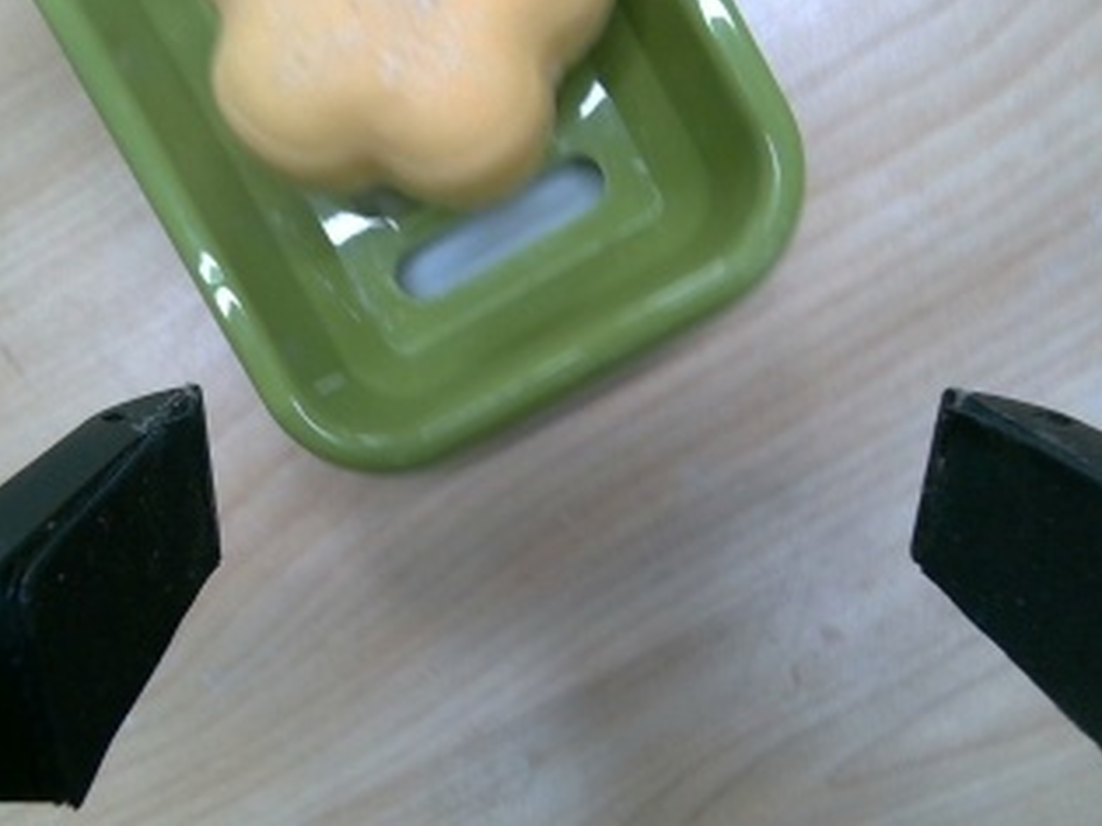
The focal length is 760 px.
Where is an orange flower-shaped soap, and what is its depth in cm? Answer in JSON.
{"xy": [386, 82], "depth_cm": 10.6}
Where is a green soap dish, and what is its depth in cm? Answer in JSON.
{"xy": [397, 372], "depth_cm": 14.6}
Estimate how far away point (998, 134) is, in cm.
13.9
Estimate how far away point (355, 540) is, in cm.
16.4
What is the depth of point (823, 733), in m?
0.159
